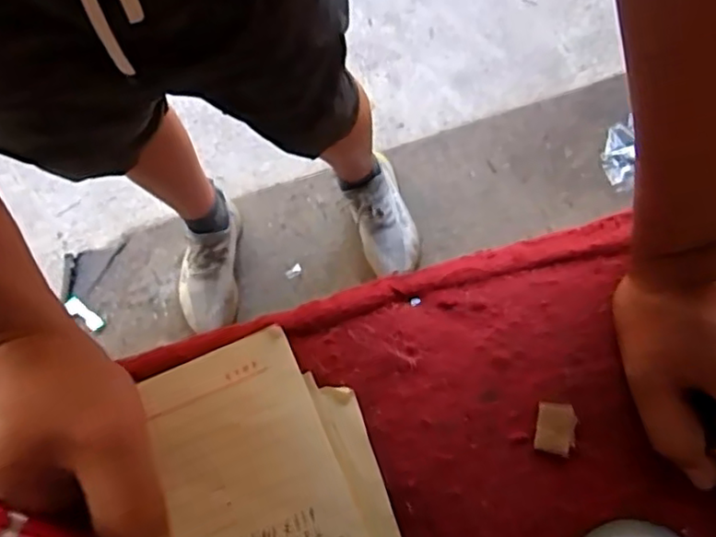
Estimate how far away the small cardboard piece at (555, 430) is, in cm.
33.9
